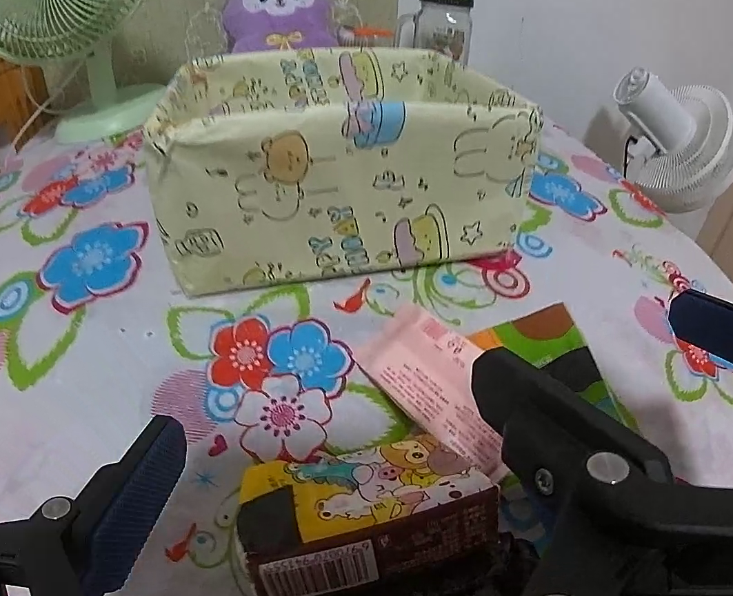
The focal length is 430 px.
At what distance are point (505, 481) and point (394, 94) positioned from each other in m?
0.286

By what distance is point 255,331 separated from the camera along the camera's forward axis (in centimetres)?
20.5

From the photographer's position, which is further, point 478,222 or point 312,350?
point 478,222

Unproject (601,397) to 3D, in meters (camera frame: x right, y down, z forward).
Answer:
(0.090, 0.037, 0.141)

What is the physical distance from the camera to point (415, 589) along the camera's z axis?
0.321 ft

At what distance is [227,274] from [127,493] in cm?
15.0

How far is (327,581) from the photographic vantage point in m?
0.095

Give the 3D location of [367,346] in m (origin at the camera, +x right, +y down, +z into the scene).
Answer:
(0.001, 0.023, 0.202)

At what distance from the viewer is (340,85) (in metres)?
0.295

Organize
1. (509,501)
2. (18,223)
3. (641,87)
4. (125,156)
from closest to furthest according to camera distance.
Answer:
1. (509,501)
2. (18,223)
3. (125,156)
4. (641,87)

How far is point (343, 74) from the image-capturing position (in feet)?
0.952

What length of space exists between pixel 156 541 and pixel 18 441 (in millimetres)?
93

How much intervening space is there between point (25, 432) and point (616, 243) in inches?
15.79

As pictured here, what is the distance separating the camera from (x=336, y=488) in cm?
11.8

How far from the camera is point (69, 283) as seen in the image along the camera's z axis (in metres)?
0.224

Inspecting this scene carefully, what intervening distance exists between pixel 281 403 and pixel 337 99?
233mm

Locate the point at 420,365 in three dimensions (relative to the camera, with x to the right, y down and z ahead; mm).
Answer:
(23, 28, 174)

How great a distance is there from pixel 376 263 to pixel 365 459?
0.122 m

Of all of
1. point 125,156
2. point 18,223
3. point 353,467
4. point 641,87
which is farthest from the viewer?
point 641,87

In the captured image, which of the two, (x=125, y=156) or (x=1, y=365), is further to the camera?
(x=125, y=156)

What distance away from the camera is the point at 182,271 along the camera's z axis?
204 millimetres

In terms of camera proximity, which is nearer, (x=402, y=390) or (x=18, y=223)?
(x=402, y=390)

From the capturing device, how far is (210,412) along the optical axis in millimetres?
173
